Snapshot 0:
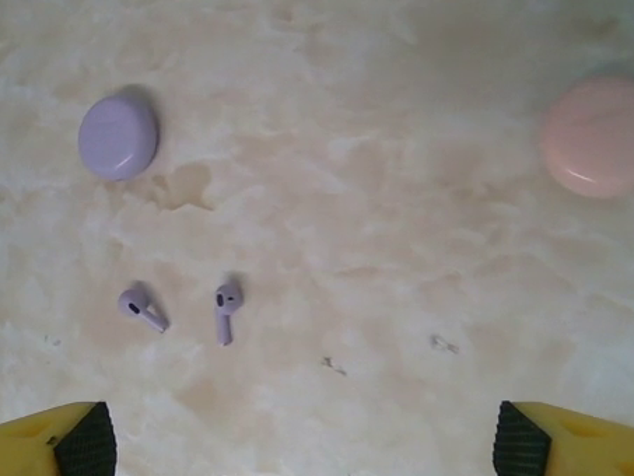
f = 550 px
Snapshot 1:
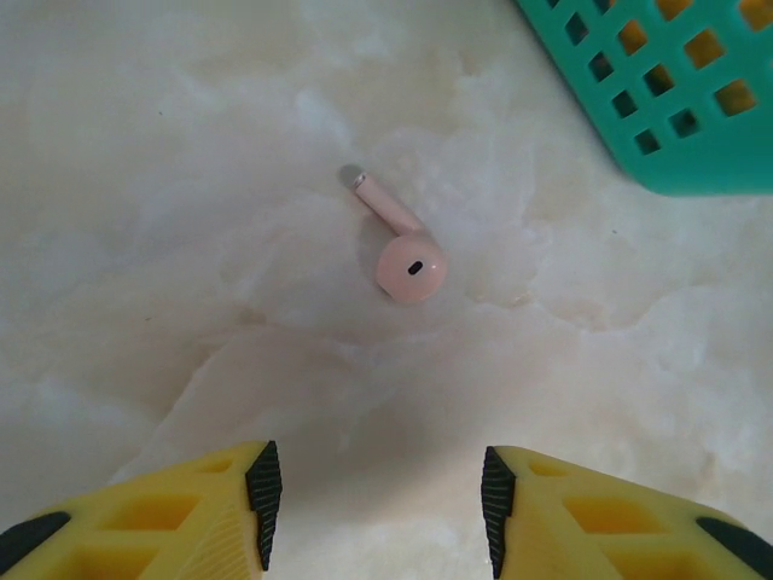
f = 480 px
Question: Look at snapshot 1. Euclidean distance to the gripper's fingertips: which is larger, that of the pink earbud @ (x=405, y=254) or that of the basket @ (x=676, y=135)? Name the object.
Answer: basket

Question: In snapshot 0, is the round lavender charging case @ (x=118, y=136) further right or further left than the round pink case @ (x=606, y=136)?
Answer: left

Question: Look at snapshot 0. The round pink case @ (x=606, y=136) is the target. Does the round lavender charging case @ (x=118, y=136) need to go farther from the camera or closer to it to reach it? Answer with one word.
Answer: closer

